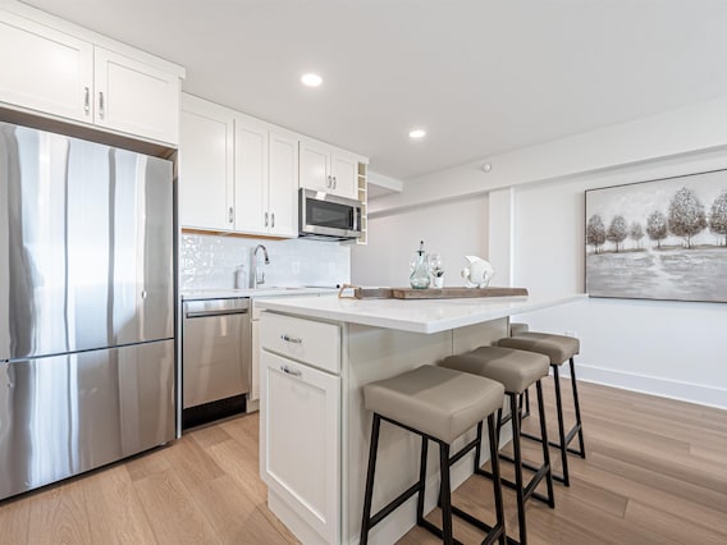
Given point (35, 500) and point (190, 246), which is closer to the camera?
point (35, 500)

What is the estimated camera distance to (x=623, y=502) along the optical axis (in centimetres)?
156

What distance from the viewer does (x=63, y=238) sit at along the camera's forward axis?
163 centimetres

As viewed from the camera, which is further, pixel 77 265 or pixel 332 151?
pixel 332 151

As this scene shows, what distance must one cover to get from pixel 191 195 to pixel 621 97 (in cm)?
340

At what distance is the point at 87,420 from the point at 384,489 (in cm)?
158

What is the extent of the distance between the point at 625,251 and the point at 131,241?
3.94 metres

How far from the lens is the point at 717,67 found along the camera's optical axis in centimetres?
221

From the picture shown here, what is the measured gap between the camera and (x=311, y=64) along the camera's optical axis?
216 centimetres

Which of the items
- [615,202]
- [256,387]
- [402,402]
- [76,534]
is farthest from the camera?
[615,202]

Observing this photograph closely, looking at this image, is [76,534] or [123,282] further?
[123,282]

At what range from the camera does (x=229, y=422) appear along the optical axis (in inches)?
93.6

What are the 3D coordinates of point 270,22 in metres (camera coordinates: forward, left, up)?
(1.79, 0.51, 1.37)

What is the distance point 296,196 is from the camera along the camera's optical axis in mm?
3212

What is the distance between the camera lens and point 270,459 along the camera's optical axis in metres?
1.43

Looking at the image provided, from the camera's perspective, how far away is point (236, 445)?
2.04m

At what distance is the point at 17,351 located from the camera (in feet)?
4.97

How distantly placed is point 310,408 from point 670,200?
137 inches

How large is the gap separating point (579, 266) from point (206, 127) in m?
3.72

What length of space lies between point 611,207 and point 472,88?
1847 mm

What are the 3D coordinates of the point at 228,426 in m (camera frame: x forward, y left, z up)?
(2.31, 0.95, -1.09)

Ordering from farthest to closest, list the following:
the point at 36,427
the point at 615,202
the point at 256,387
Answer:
the point at 615,202 > the point at 256,387 > the point at 36,427

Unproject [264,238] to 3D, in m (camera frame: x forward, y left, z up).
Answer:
(3.30, 1.00, 0.34)
